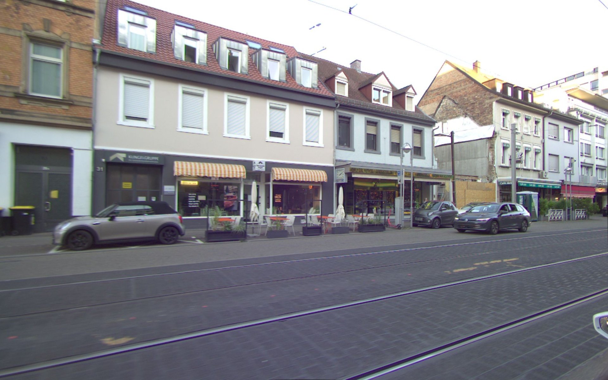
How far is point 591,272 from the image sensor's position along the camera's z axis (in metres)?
6.01

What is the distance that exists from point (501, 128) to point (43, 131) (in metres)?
33.3

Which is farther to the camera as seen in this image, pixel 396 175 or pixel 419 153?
pixel 419 153

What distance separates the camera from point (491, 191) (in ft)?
92.3

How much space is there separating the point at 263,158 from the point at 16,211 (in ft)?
33.9

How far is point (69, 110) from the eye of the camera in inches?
501

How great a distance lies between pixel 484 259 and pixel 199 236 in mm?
9772

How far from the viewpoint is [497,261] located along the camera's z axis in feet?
23.0

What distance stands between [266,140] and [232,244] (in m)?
8.04

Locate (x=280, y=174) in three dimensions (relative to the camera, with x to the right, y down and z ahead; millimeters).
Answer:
(-1390, -898, 16940)

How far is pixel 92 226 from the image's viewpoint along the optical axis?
31.6ft

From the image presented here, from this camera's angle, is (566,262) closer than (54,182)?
Yes

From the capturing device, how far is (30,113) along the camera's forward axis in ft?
39.7

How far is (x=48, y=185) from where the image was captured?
12.7m

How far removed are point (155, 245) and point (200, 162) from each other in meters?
5.72

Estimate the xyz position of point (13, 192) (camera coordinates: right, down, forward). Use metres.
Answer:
(-11.39, 0.00, 12.13)

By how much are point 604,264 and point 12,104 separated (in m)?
19.0

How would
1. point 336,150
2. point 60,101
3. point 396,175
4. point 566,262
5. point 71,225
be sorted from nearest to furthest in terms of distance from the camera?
point 566,262 < point 71,225 < point 60,101 < point 396,175 < point 336,150

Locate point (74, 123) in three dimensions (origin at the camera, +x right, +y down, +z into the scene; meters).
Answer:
(-9.37, -2.68, 12.63)

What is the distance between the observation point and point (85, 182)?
1298 centimetres

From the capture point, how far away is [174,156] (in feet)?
48.1

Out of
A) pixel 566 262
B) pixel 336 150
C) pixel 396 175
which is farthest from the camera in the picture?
pixel 336 150

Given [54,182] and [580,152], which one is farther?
[580,152]
